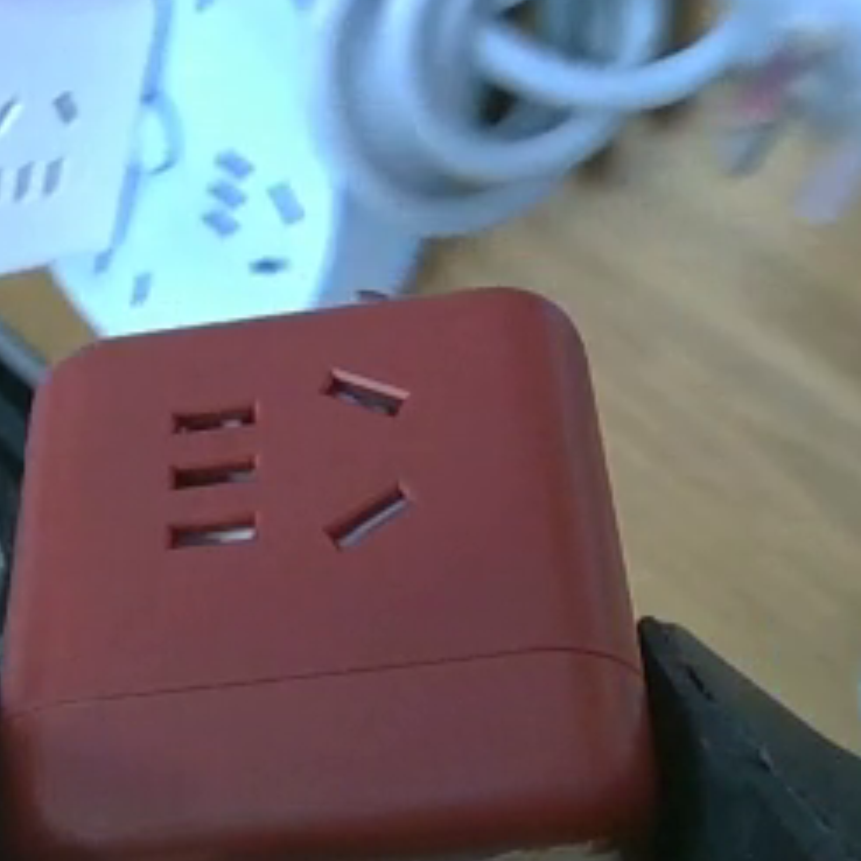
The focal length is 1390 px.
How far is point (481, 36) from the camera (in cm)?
21.0
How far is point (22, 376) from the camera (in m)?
0.368
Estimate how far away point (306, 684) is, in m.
0.114
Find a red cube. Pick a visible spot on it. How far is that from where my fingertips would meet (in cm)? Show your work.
Where the fingertips would meet: pixel (347, 657), depth ≈ 14.9 cm
Red cube: pixel (323, 610), depth ≈ 11.7 cm
Forward = object depth - fingertip depth = 11.7 - 14.9 = -3.2 cm
Right of the fingertips ≈ -0.1 cm
Down from the fingertips ≈ -0.8 cm
Total distance = √(forward² + right² + down²) = √((-3.2)² + (-0.1)² + (-0.8)²) = 3.3 cm
